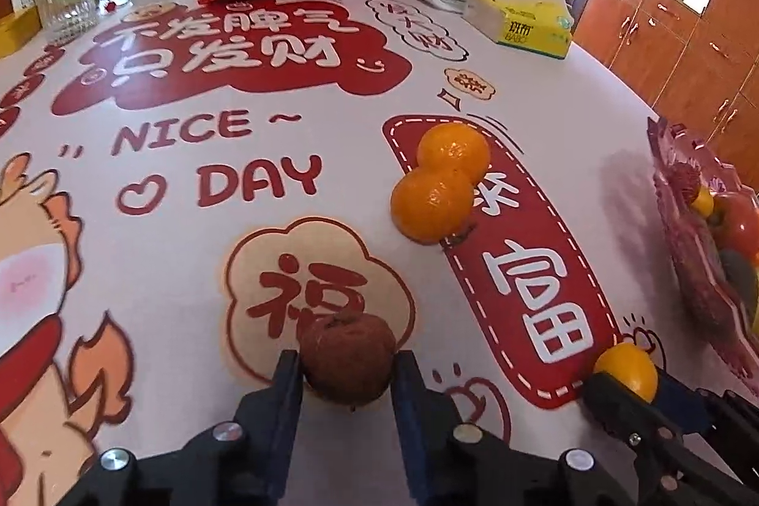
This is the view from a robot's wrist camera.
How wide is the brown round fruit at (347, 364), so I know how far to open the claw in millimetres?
28 millimeters.

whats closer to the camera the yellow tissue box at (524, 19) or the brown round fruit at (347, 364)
The brown round fruit.

